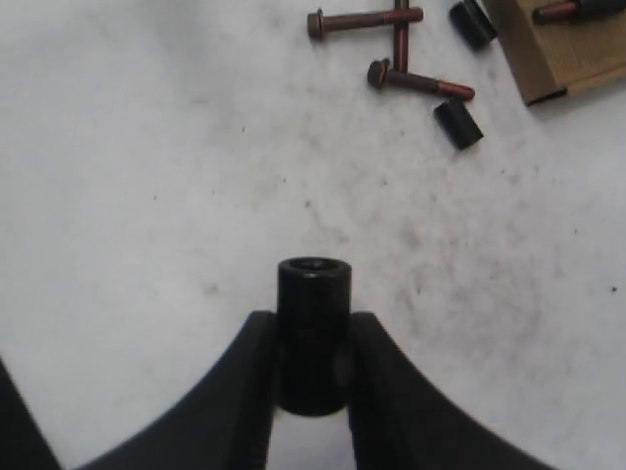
[request] Determine the distance from the spot at pixel column 393, row 18 to the bolts near column 419, row 84. Give it in cm. Digits only.
[reply] 4.7
[request] Where along the depth axis is the spot at pixel column 225, row 12, counting from the camera, in cm? Digits only.
[reply] 31.9
[request] Not the pixel distance, the real one: how far is the spot at pixel column 28, row 158 from the black sleeve near column 313, row 284, in cm? Digits only.
[reply] 26.3
[request] which is deeper the black sleeve near column 313, row 284 or the spot at pixel column 339, row 111
[reply] spot at pixel column 339, row 111
[request] What's the distance between the spot at pixel column 225, row 12 and the spot at pixel column 131, row 134, in cm? Digits only.
[reply] 10.2
